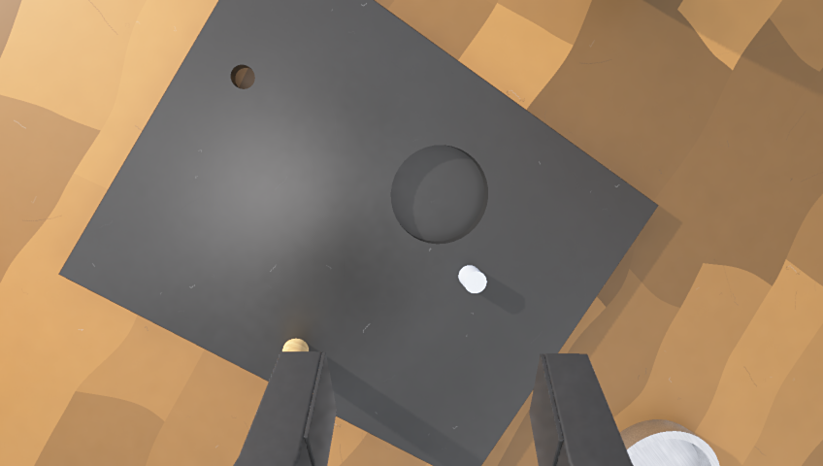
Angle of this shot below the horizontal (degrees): 77°
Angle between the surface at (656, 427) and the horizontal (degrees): 88°
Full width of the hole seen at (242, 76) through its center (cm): 1 centimeter
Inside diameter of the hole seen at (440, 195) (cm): 5 centimeters
